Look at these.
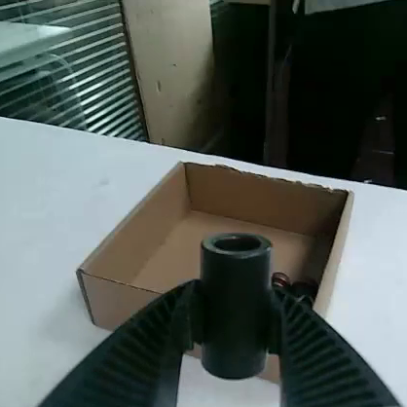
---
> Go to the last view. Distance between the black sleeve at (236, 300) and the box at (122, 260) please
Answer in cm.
21.9
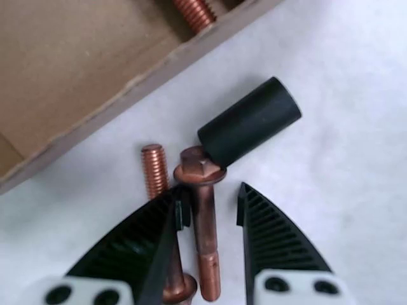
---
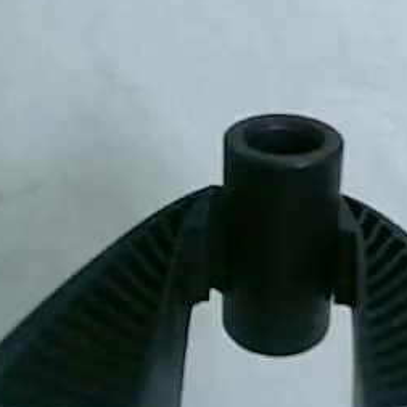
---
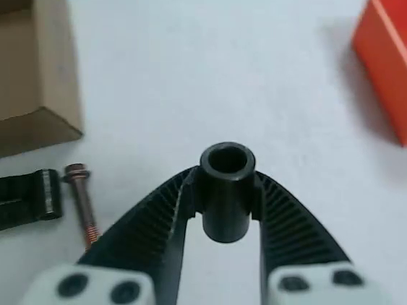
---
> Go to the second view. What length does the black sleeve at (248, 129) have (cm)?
3.7
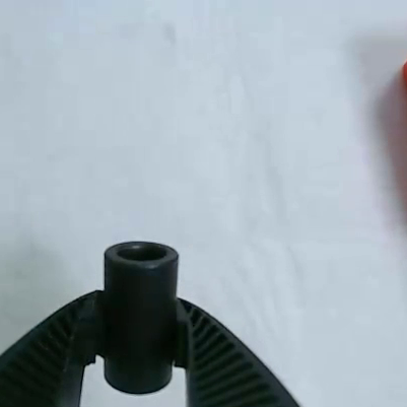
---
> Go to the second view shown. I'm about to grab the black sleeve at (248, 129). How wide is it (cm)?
1.8
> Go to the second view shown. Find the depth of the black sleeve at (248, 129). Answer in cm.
10.3
